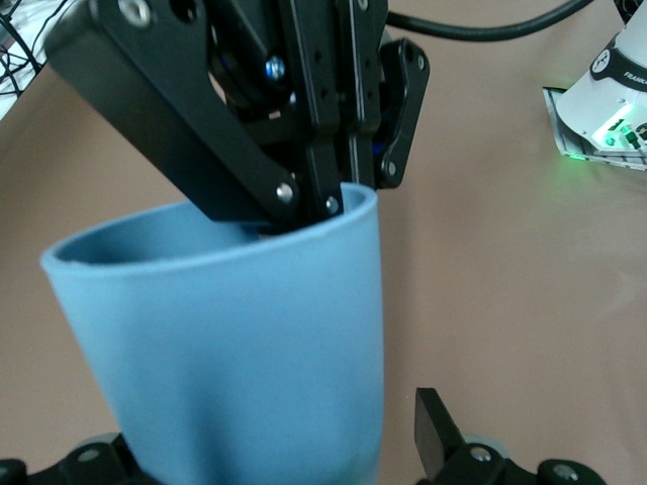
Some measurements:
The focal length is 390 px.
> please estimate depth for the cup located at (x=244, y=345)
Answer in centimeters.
9.1 cm
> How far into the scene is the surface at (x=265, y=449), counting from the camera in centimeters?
10.2 cm
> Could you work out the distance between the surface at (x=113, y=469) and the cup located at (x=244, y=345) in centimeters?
5.0 cm
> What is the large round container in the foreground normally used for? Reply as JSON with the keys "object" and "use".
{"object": "cup", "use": "holding drinks"}
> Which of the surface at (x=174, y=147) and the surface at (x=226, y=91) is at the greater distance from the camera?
the surface at (x=226, y=91)
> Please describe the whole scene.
A black mechanical gripper reaches down to the rim of a light blue cup above a plain tan surface. Two more black gripper fingers show at the bottom edge of the photo. A white robot base with a green light sits in the upper right, and dark cables are visible at the upper left and along the top.
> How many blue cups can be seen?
Just one.
